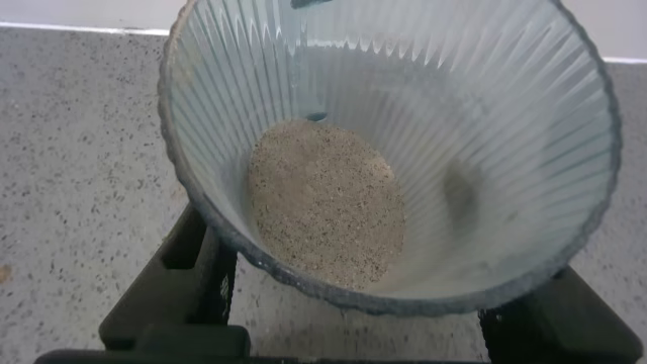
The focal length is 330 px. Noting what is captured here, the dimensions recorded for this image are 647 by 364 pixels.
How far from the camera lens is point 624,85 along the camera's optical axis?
0.968 feet

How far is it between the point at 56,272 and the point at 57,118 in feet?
0.39

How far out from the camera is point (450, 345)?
208 millimetres

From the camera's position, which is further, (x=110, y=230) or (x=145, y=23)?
(x=145, y=23)

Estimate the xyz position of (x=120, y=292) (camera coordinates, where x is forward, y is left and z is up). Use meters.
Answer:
(0.208, 0.128, -0.068)

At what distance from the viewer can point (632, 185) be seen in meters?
0.26

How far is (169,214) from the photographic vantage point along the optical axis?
0.748 ft

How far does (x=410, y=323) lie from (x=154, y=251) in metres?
0.18

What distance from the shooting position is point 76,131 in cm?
24.6

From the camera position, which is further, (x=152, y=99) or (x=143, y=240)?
(x=152, y=99)

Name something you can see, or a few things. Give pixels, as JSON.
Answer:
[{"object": "cup", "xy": [326, 202]}]

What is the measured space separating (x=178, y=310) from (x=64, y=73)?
28.9cm

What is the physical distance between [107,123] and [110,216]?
2.98 inches

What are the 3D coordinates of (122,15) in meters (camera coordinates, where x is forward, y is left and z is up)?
(0.269, 0.164, 0.141)

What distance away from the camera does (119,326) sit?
0.214 feet

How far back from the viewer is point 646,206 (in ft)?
0.83

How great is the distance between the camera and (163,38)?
0.922ft

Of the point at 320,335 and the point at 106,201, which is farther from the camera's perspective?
the point at 106,201
